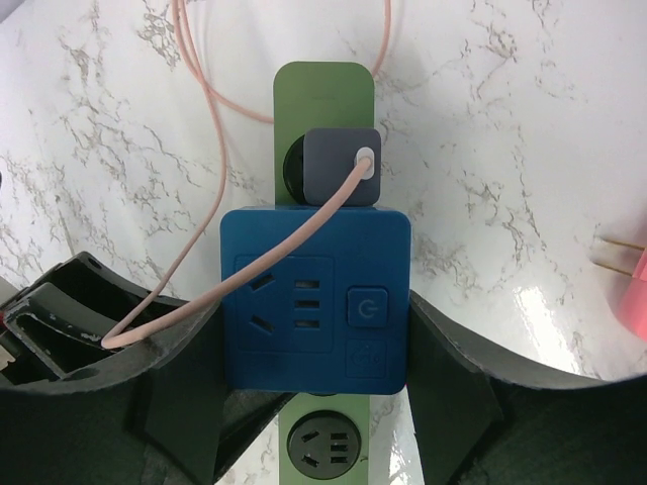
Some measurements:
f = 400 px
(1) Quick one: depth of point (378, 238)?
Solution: 11.8 centimeters from the camera.
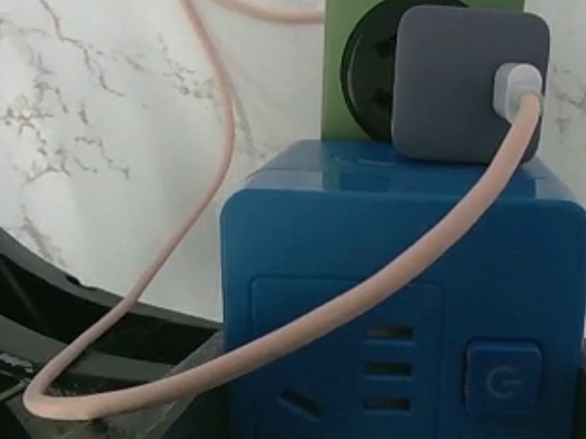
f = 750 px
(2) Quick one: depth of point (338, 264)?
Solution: 12.0 centimeters from the camera.
